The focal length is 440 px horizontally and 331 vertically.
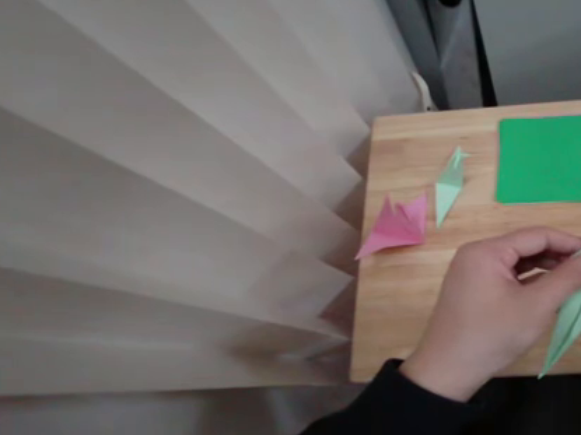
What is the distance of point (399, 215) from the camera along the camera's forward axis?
0.442m

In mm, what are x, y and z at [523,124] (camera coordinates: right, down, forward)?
(244, -149, 470)

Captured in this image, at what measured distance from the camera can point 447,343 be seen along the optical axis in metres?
0.198

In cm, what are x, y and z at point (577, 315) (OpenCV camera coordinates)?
(14.6, 7.2, 20.6)

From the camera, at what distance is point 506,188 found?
440 millimetres

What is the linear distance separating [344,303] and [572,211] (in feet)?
0.905

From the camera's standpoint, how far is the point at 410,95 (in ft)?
2.296

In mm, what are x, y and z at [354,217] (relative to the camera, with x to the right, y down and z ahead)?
(66, -2, 539)

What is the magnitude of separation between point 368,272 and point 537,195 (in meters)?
0.203

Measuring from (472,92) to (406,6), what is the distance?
0.201 m

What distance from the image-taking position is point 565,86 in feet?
2.242

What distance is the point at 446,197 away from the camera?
466 mm

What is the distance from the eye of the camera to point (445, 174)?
477 mm

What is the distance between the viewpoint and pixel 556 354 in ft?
0.686

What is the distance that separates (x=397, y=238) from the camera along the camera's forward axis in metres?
0.449
